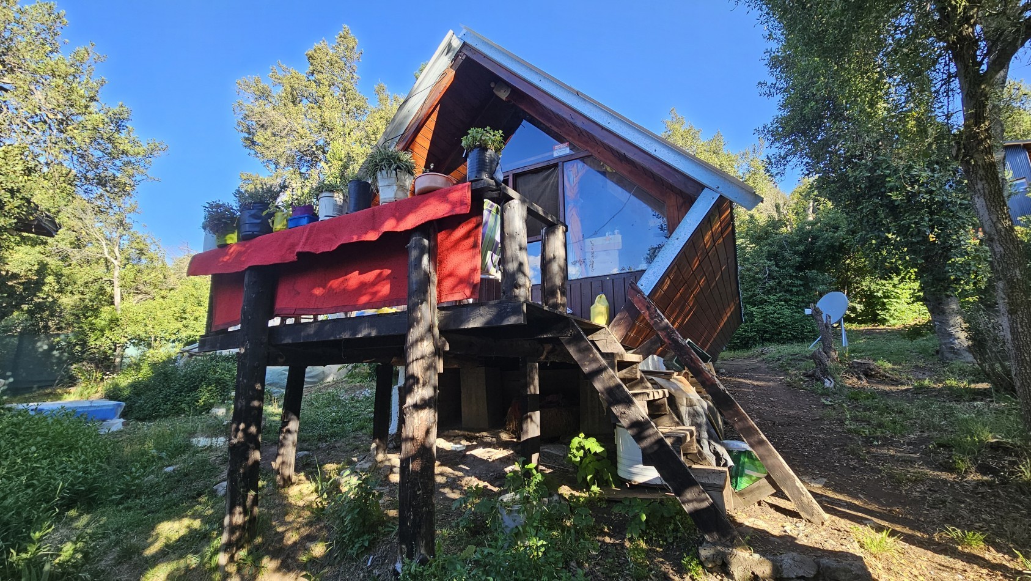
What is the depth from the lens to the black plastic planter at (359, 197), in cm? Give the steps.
Edge pixels: (356, 179), (356, 211)
Actual size across the line of sight ≈ 33.3 cm
Apparent size = 211 - 179 = 32 px
Focal length ≈ 440 px
Distance = focal length · actual size / apparent size = 440 · 33.3 / 32 = 457.9 cm
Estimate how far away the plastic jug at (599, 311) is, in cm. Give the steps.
Edge pixels: (601, 292), (601, 325)
Actual size across the line of sight ≈ 38.8 cm
Apparent size = 325 - 292 = 33 px
Distance = focal length · actual size / apparent size = 440 · 38.8 / 33 = 517.3 cm
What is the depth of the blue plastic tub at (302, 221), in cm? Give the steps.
Edge pixels: (287, 223), (317, 216)
Actual size across the line of sight ≈ 32.1 cm
Apparent size = √((317 - 287)² + (223 - 216)²) = 31 px
Distance = focal length · actual size / apparent size = 440 · 32.1 / 31 = 455.6 cm
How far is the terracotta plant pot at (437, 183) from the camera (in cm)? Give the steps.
Edge pixels: (414, 191), (455, 180)
Actual size across the line of sight ≈ 37.4 cm
Apparent size = √((455 - 414)² + (191 - 180)²) = 42 px
Distance = focal length · actual size / apparent size = 440 · 37.4 / 42 = 391.8 cm
